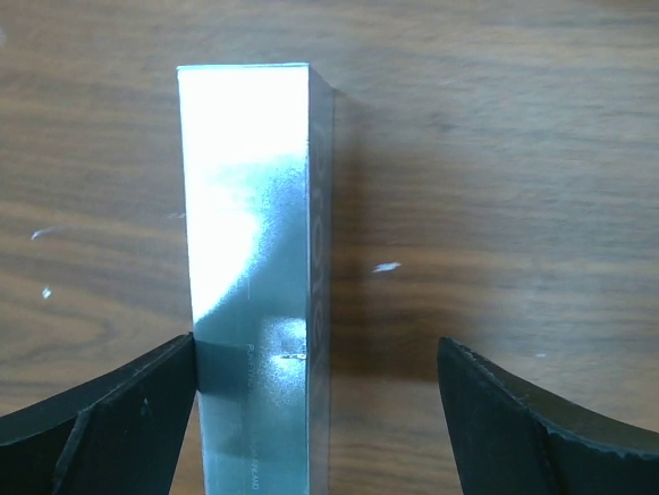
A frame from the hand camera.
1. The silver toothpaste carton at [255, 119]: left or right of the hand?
Confirmed: left.
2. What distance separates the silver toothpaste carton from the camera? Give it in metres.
Roughly 0.121m from the viewpoint.
